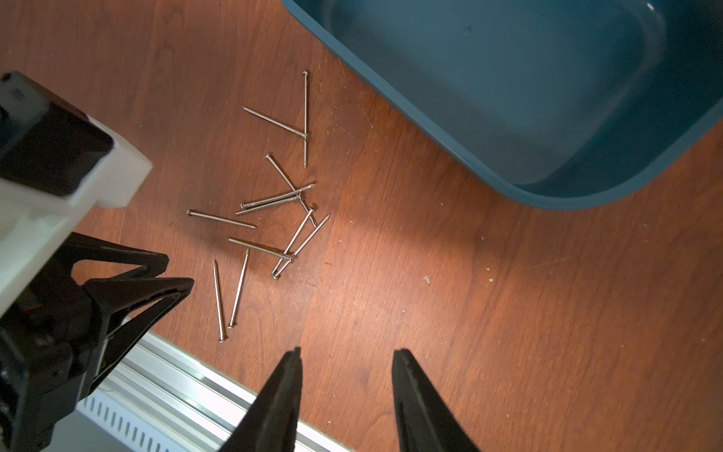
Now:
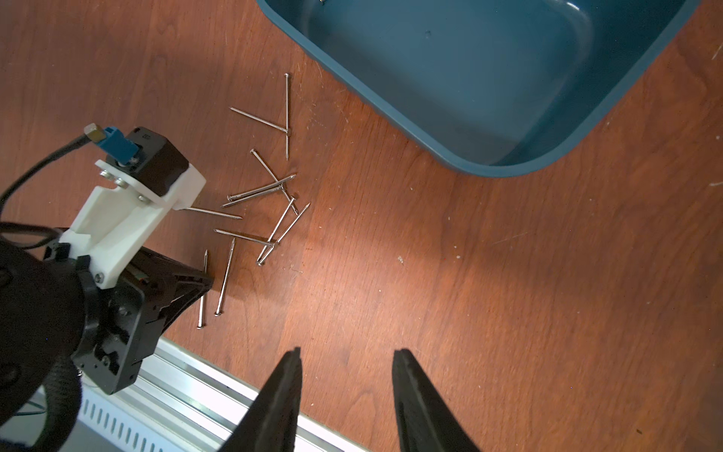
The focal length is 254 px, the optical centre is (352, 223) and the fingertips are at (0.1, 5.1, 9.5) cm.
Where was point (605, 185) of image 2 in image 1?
[663, 209]
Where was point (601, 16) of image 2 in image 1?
[678, 17]
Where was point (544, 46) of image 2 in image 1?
[604, 50]
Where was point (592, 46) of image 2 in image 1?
[663, 52]
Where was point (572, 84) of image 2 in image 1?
[635, 95]
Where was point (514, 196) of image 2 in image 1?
[558, 217]
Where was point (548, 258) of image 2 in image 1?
[591, 286]
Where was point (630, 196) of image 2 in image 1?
[692, 223]
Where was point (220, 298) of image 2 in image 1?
[233, 309]
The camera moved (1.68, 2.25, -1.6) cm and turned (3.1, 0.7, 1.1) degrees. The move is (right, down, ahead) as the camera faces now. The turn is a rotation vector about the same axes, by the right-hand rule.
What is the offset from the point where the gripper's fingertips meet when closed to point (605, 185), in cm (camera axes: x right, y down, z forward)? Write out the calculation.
Match in image 1: (663, 209)
Lens distortion: small
Corrected for the turn = (663, 209) rotated by (-3.1, -0.7, -1.1) degrees = (655, 217)
Parallax in x = 655 - 605 = 50 px
Pixels from centre = 655 - 352 = 303 px
Depth = (focal length * move right - pixels from centre * move ahead) / parallax = (254 * 1.68 - 303 * (-1.6)) / 50 = (426.72 - (-484.8)) / 50 = 911.52 / 50 = 18.2 cm
Right of the camera = (x - centre x) * depth / focal length = (605 - 352) * 18.2 / 254 = 18.1 cm
Down from the camera = (y - centre y) * depth / focal length = (185 - 223) * 18.2 / 254 = -2.7 cm
Offset = (right, down, depth) - fingertips = (18.1, -2.7, 18.2) - (0.1, 5.1, 9.5) = (18.0, -7.8, 8.7) cm
Between the fingers? no
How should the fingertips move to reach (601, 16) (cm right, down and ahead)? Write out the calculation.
Match in image 1: (678, 17)
Lens distortion: small
Corrected for the turn = (678, 17) rotated by (-3.1, -0.7, -1.1) degrees = (653, 36)
Parallax in x = 653 - 601 = 52 px
Pixels from centre = 653 - 352 = 301 px
Depth = (focal length * move right - pixels from centre * move ahead) / parallax = (254 * 1.68 - 301 * (-1.6)) / 52 = (426.72 - (-481.6)) / 52 = 908.32 / 52 = 17.5 cm
Right of the camera ≈ 17.3 cm
Down from the camera ≈ -13.4 cm
Offset = (right, down, depth) - fingertips = (17.3, -13.4, 17.5) - (0.1, 5.1, 9.5) = (17.2, -18.5, 8.0) cm
Between the fingers? no
